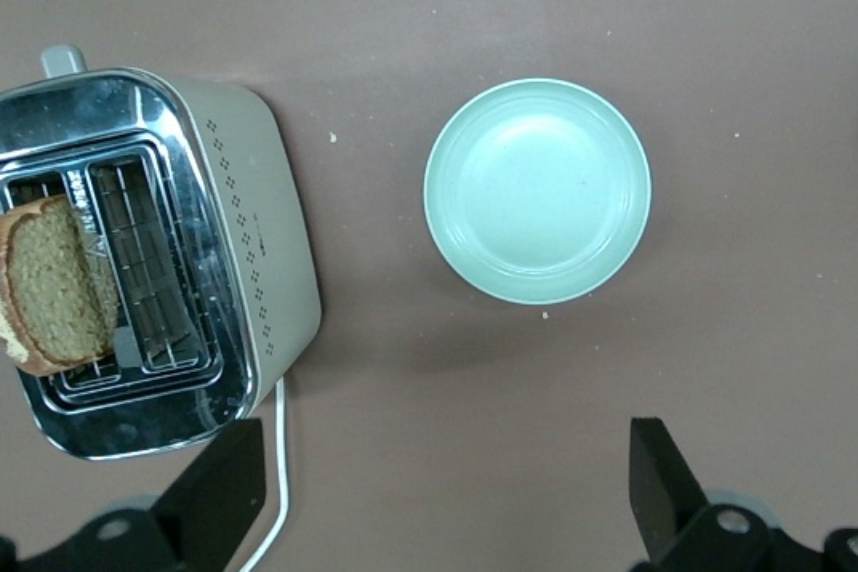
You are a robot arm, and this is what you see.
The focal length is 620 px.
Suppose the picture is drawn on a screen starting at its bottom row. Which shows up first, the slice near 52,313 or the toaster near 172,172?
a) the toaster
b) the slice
b)
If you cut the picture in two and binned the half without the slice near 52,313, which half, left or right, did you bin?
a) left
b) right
b)
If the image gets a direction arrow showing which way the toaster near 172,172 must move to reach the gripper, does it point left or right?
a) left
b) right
b)
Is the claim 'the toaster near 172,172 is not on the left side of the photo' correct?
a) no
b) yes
a)
